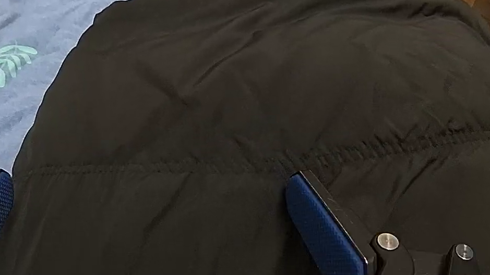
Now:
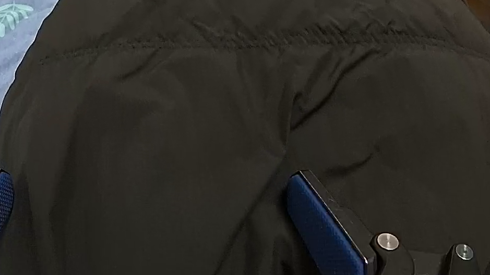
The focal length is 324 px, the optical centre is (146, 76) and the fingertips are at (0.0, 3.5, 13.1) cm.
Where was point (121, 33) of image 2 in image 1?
[142, 146]
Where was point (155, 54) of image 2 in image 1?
[187, 183]
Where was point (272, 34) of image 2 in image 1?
[325, 149]
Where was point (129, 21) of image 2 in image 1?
[151, 130]
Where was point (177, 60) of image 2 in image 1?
[215, 193]
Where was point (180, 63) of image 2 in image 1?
[220, 198]
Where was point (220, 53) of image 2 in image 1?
[265, 180]
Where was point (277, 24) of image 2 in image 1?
[330, 135]
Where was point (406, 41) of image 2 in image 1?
[462, 141]
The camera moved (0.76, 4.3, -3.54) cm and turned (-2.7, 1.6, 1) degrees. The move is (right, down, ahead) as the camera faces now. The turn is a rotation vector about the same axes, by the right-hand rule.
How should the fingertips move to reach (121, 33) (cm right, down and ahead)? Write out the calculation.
Match in image 1: (142, 146)
Lens distortion: small
Corrected for the turn = (142, 146) rotated by (2.7, -1.6, -1) degrees = (134, 130)
Parallax in y = 130 - 33 = 97 px
Pixels from centre = 130 - 76 = 54 px
Depth = (focal length * move down - pixels from centre * move ahead) / parallax = (324 * 4.3 - 54 * (-3.54)) / 97 = (1393.2 - (-191.16)) / 97 = 1584.36 / 97 = 16.3 cm
Right of the camera = (x - centre x) * depth / focal length = (121 - 146) * 16.3 / 324 = -1.3 cm
Down from the camera = (y - centre y) * depth / focal length = (33 - 76) * 16.3 / 324 = -2.2 cm
Offset = (right, down, depth) - fingertips = (-1.3, -2.2, 16.3) - (0.0, 3.5, 13.1) = (-1.3, -5.7, 3.2) cm
If I closed now, would that point be between the fingertips? no
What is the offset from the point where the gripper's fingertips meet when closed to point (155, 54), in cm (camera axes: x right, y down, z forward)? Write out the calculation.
Match in image 1: (187, 183)
Lens distortion: small
Corrected for the turn = (187, 183) rotated by (2.7, -1.6, -1) degrees = (179, 165)
Parallax in y = 165 - 54 = 111 px
Pixels from centre = 165 - 76 = 89 px
Depth = (focal length * move down - pixels from centre * move ahead) / parallax = (324 * 4.3 - 89 * (-3.54)) / 111 = (1393.2 - (-315.06)) / 111 = 1708.26 / 111 = 15.4 cm
Right of the camera = (x - centre x) * depth / focal length = (155 - 146) * 15.4 / 324 = 0.4 cm
Down from the camera = (y - centre y) * depth / focal length = (54 - 76) * 15.4 / 324 = -1.0 cm
Offset = (right, down, depth) - fingertips = (0.4, -1.0, 15.4) - (0.0, 3.5, 13.1) = (0.4, -4.5, 2.3) cm
If I closed now, would that point be between the fingertips? no
